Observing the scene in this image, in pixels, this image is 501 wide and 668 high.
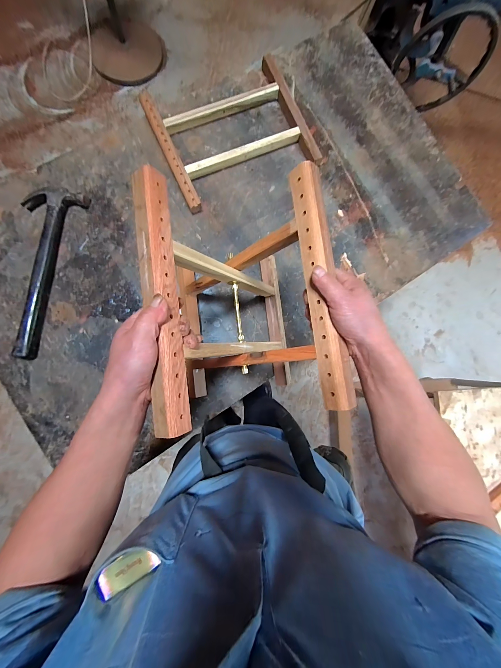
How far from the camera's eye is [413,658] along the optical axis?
151mm

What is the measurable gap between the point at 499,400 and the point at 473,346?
100.6 cm

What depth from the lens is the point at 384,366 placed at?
289 mm

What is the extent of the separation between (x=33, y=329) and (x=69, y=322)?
67 millimetres

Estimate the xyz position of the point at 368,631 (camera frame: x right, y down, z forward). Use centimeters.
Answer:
(7.8, 19.7, 16.0)

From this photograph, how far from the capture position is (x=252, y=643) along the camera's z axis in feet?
0.486

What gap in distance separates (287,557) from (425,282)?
5.299 feet

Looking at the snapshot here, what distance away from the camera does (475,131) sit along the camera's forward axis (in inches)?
58.27

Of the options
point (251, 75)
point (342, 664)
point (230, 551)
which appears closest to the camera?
point (342, 664)

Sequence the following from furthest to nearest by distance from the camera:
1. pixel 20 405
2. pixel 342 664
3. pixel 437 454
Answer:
pixel 20 405 → pixel 437 454 → pixel 342 664

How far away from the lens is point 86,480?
261 millimetres

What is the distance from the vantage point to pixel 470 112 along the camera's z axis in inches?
60.79

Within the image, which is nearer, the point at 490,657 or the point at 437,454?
the point at 490,657

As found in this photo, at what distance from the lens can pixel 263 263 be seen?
0.610m

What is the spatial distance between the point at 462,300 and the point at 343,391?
1634 millimetres

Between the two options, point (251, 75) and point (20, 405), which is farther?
point (251, 75)

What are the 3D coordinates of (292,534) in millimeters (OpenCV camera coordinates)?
(41, 197, 238)

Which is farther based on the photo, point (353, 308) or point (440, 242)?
point (440, 242)

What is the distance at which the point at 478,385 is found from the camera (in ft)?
3.550

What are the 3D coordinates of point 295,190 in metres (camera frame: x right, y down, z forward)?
(0.061, -0.197, 0.334)

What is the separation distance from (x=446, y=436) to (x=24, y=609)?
45.0 cm

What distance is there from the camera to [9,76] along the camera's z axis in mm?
1246

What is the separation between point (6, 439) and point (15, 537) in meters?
1.291
